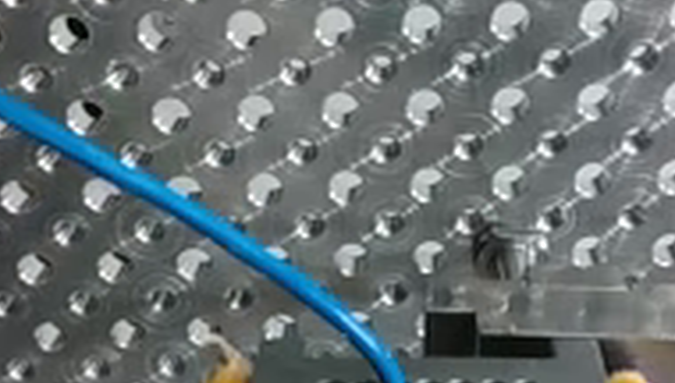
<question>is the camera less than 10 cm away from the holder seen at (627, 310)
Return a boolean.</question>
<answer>false</answer>
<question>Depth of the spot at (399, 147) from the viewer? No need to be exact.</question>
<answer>26 cm</answer>
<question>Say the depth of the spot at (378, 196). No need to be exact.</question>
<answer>26 cm</answer>
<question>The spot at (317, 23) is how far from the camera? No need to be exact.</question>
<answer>25 cm</answer>
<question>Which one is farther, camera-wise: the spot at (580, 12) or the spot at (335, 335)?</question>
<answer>the spot at (335, 335)</answer>
